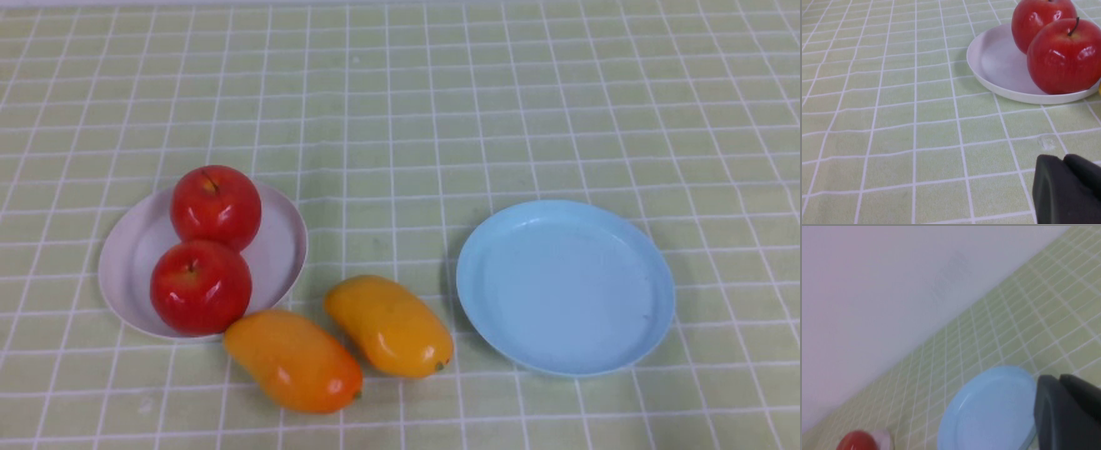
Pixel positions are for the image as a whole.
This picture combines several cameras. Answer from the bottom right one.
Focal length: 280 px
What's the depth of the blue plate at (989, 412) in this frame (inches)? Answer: approx. 18 in
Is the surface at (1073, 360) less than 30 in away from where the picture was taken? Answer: yep
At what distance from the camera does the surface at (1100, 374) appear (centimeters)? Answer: approx. 37 cm
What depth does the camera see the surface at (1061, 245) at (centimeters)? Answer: approx. 69 cm
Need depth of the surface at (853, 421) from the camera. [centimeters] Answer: approx. 83 cm
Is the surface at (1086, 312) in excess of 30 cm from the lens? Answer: yep
